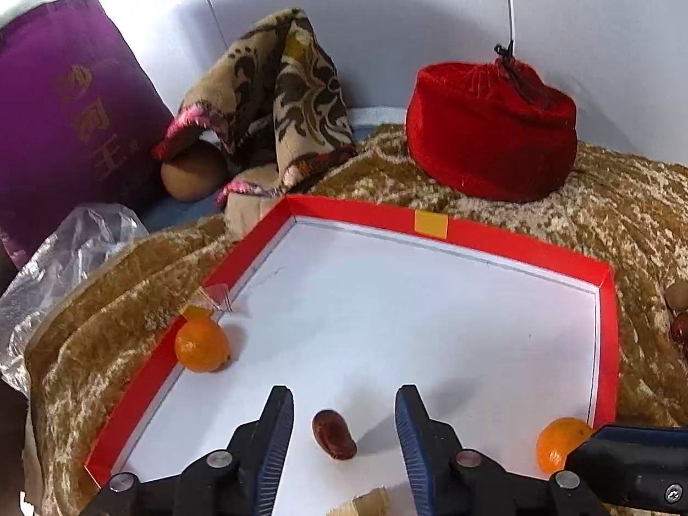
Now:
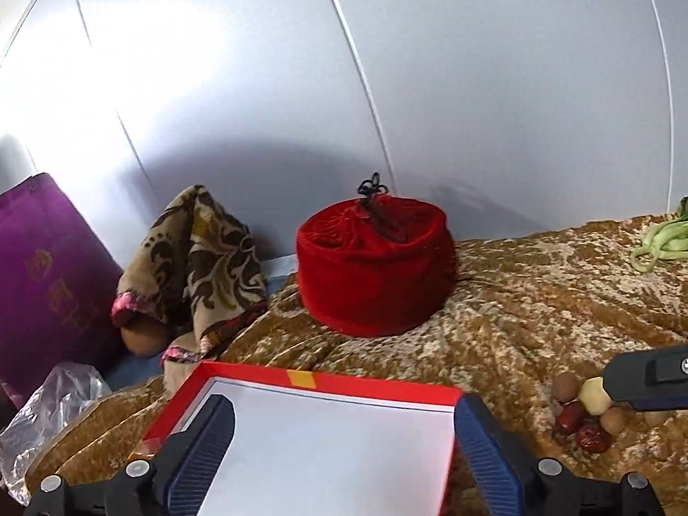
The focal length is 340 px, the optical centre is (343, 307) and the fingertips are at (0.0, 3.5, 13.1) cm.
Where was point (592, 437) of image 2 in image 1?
out of view
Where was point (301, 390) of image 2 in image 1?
[422, 239]
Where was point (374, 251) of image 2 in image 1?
[517, 109]
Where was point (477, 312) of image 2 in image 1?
[600, 202]
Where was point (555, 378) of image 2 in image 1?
[667, 286]
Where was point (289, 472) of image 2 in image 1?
[417, 332]
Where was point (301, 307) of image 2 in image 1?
[404, 155]
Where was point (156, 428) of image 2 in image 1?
[222, 272]
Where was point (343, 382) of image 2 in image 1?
[483, 233]
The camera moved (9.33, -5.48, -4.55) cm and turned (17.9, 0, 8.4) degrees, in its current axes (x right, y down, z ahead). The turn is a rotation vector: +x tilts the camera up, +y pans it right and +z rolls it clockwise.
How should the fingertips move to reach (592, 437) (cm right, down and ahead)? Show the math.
In image 1: out of view, so can't triangulate
Depth ≈ 17.7 cm
Right of the camera ≈ 17.3 cm
Down from the camera ≈ 9.1 cm
Offset = (right, down, depth) - fingertips = (17.3, 9.1, 17.7) - (0.0, 3.5, 13.1) = (17.3, 5.6, 4.6) cm
Between the fingers? no
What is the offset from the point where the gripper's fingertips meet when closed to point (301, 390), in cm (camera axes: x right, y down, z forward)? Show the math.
In image 1: (422, 239)
Lens distortion: small
Without the rotation = (422, 239) rotated by (-17.9, 0, -8.4) degrees = (418, 335)
Parallax in x = 418 - 301 = 117 px
Pixels from centre = 418 - 343 = 75 px
Depth = (focal length × move right - pixels from centre × move ahead) / parallax = (340 × 9.33 - 75 × (-4.55)) / 117 = (3172.2 - (-341.25)) / 117 = 3513.45 / 117 = 30.0 cm
Right of the camera ≈ -3.8 cm
Down from the camera ≈ 7.6 cm
Offset = (right, down, depth) - fingertips = (-3.8, 7.6, 30.0) - (0.0, 3.5, 13.1) = (-3.8, 4.1, 16.9) cm
Between the fingers? no
